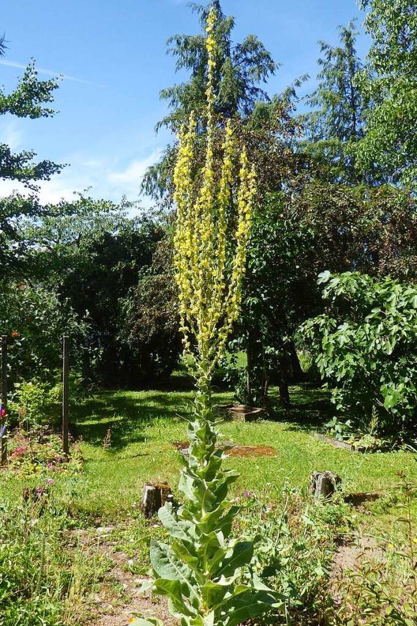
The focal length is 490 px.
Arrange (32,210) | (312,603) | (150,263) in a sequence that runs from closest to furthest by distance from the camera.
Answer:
1. (312,603)
2. (32,210)
3. (150,263)

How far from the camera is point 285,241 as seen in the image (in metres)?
7.88

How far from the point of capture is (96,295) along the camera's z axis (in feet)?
44.5

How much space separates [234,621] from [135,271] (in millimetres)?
11927

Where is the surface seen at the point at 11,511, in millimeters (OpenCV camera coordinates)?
(-1359, 1366, 3412)

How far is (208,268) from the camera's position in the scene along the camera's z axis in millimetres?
2330

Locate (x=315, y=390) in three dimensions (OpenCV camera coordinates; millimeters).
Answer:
(2615, 1903, 12148)

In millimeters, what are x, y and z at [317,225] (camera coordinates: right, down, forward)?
(1701, -1361, 7715)

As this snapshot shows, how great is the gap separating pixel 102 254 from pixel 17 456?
939 cm

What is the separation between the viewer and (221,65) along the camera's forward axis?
15.2 metres

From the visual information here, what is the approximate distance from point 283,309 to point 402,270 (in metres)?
2.15

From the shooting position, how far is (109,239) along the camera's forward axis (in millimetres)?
13953

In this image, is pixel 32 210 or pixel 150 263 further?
pixel 150 263

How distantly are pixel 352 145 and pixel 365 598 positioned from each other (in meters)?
12.9

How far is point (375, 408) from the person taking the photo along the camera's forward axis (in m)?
6.26

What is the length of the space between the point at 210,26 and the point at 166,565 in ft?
8.63

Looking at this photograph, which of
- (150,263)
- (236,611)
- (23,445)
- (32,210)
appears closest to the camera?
(236,611)

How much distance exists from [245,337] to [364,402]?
7.91ft

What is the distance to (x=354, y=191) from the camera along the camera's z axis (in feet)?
40.9

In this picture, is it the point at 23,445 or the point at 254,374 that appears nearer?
the point at 23,445

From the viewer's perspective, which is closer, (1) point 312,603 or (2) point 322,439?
(1) point 312,603

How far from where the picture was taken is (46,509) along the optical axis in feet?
11.6

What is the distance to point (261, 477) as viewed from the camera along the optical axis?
494 centimetres
